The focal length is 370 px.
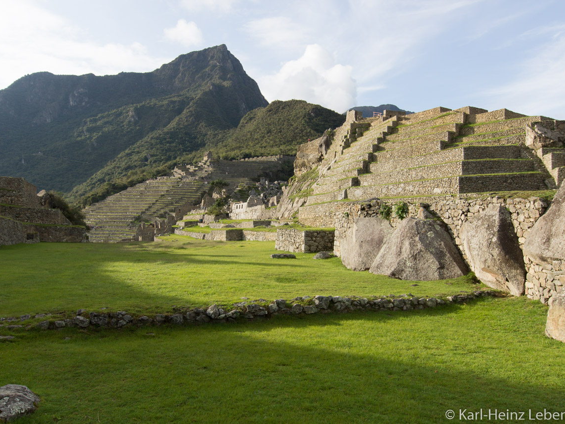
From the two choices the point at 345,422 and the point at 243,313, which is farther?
the point at 243,313

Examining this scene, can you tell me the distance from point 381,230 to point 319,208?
1891cm

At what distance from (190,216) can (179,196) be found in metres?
19.6

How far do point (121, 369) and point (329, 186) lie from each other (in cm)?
3117

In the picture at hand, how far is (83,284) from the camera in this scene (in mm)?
8753

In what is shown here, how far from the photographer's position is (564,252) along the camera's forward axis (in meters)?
6.96

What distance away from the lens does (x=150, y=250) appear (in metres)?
18.0

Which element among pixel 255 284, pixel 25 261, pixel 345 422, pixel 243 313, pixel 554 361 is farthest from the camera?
pixel 25 261

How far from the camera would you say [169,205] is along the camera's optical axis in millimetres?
69044

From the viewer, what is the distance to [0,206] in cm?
2007

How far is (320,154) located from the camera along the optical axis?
59.3 metres

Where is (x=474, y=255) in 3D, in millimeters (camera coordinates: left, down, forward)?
(-4953, 1127, 9518)

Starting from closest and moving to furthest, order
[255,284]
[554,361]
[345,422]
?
[345,422]
[554,361]
[255,284]

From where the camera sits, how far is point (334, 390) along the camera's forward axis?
14.6 feet

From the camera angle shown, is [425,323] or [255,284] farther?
[255,284]

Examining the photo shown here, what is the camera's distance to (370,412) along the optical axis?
401 cm

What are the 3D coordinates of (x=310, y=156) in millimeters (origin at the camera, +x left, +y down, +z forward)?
(-4626, -9292, 61206)

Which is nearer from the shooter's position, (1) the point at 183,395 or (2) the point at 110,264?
(1) the point at 183,395

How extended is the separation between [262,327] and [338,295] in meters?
2.10

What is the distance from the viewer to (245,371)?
4899 mm

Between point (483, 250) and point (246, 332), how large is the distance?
20.6ft

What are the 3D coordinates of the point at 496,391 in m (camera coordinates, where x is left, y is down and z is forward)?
(-2.60, 2.19, 4.51)

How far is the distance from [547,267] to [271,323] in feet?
18.5
